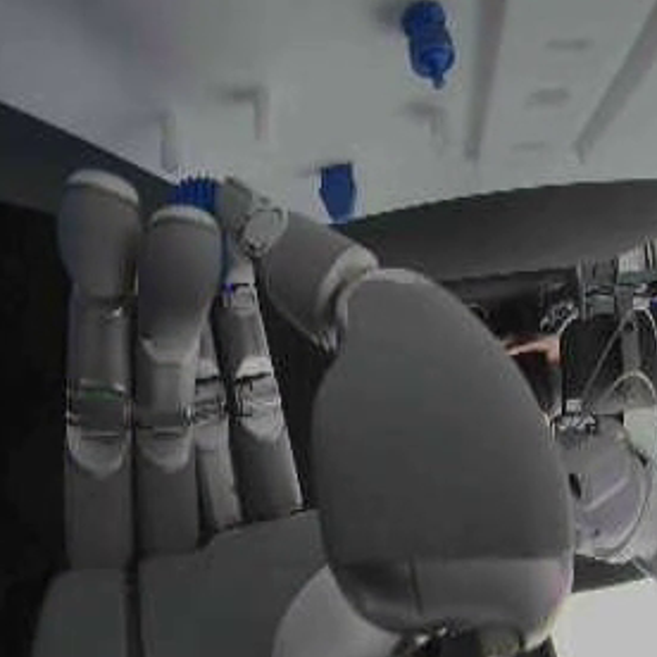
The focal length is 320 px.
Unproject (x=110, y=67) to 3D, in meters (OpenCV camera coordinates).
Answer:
(-0.072, -0.071, 0.079)

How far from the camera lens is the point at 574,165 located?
161mm

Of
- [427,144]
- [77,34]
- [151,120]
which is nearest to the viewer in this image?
[77,34]

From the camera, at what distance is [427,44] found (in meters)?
0.08

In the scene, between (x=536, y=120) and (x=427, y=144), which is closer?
(x=536, y=120)

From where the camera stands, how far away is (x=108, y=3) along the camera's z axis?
0.06 meters

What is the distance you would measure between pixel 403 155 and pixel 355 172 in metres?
0.03

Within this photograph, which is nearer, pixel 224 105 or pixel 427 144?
pixel 224 105

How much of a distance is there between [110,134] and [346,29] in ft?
0.34

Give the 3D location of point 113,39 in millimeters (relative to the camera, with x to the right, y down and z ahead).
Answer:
(-65, -72, 69)

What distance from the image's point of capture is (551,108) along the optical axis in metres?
0.11

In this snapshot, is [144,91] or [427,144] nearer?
[144,91]

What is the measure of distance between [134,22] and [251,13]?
0.116 ft

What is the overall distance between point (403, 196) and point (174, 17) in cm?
17.6

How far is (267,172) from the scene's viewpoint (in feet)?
0.56

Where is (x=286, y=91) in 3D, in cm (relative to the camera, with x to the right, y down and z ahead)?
(-1.5, -7.4, 11.2)

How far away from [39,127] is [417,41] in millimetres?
158

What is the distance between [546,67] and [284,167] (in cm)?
13.2

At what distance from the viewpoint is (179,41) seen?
0.259ft

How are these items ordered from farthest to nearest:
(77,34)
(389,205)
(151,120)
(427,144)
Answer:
(389,205) > (427,144) > (151,120) > (77,34)

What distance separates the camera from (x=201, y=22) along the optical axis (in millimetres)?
75

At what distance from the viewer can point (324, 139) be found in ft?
0.48

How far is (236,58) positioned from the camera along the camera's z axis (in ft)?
0.30
